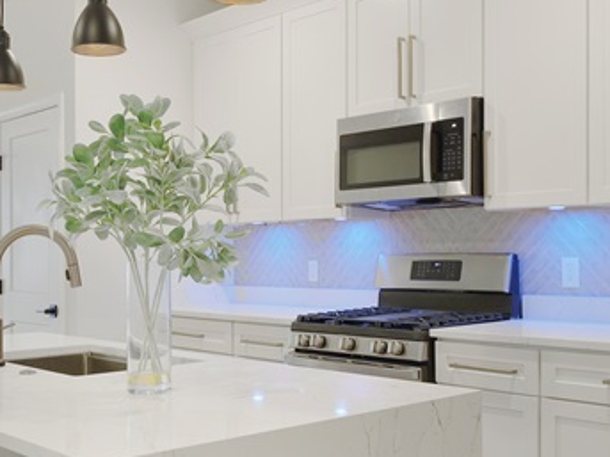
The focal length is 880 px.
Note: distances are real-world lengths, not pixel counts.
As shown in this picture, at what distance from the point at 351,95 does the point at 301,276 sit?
1118 millimetres

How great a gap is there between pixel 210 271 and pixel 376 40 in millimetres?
2358

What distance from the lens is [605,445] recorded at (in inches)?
110

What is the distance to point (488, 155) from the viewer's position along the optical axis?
352cm

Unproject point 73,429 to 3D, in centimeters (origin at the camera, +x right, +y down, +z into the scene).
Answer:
(-42, 36, 156)

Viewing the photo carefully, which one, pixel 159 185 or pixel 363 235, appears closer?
pixel 159 185

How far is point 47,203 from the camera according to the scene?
203 cm

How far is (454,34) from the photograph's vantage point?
3.67 metres

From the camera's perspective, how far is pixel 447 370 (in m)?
3.22

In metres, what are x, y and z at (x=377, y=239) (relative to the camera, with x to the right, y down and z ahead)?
(0.35, 0.06, 4.33)

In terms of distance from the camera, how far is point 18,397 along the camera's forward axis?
1914 millimetres

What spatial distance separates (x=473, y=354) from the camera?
10.4ft

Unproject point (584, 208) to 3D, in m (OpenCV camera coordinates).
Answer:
(1.09, -0.07, 3.50)

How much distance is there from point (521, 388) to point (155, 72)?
9.03 feet

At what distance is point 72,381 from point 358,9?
2509 mm

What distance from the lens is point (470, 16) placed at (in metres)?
3.61

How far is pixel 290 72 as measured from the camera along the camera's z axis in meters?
4.37

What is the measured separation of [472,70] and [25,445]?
2618 mm

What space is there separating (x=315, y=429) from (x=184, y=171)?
24.2 inches

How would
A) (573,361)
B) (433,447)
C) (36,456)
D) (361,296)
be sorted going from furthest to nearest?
(361,296) > (573,361) > (433,447) > (36,456)

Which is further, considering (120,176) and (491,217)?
(491,217)

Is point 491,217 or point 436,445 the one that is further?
point 491,217

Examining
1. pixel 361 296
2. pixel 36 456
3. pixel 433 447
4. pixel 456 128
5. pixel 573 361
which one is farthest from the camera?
pixel 361 296
